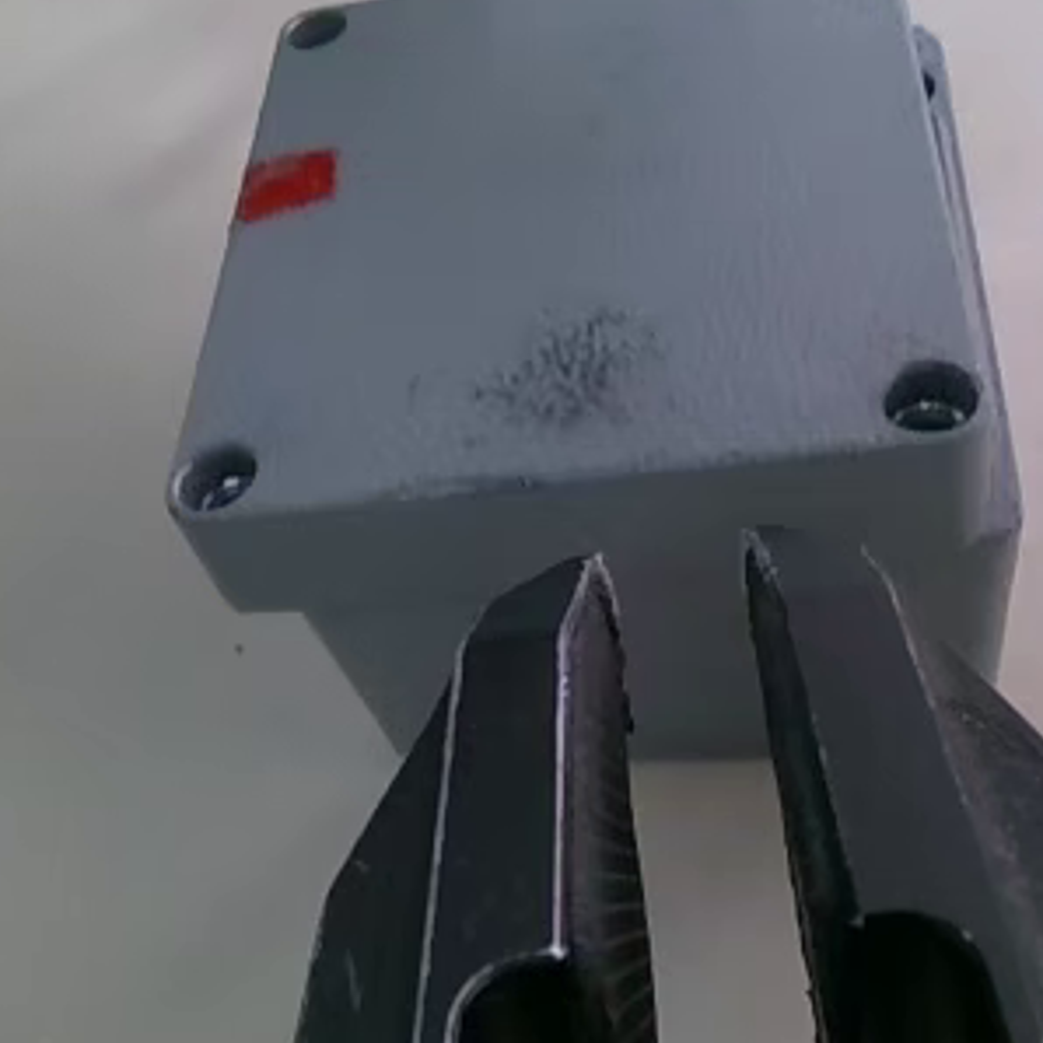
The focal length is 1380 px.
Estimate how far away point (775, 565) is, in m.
0.102
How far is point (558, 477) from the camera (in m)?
0.105
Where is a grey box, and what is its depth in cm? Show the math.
Location: (600, 267)
Endpoints: (182, 439), (983, 305)
Size in the image = sqrt((983 - 182)**2 + (439 - 305)**2) = 812 px
Real size ~ 6.5 cm
Distance from the camera = focal length * real size / size in the image = 1380 * 6.5 / 812 = 11.0 cm
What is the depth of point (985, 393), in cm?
10.0
